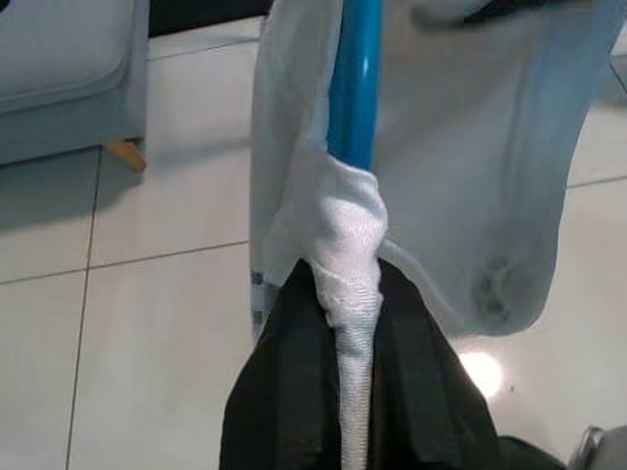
> How far is the surface at x=352, y=265 from the surface at x=56, y=120? Round it.
~91cm
> Estimate depth: the surface at x=310, y=310. Round it.
Depth: 8cm.
> Give me the difference in range between the surface at x=34, y=361 and the surface at x=352, y=265, the first being farther. Round it.
The gap is 84cm.
> Find the distance between the surface at x=56, y=120 and the camera. Round it.
It's about 86cm away.
> How far back from the lens is the surface at x=314, y=370? Round it.
The surface at x=314, y=370 sits about 7cm away.
> What depth does the camera see the surface at x=31, y=271 at? Round it.
Maybe 100cm.
> Along the viewing direction, how far away is the surface at x=55, y=334? Round it.
It's roughly 94cm from the lens.
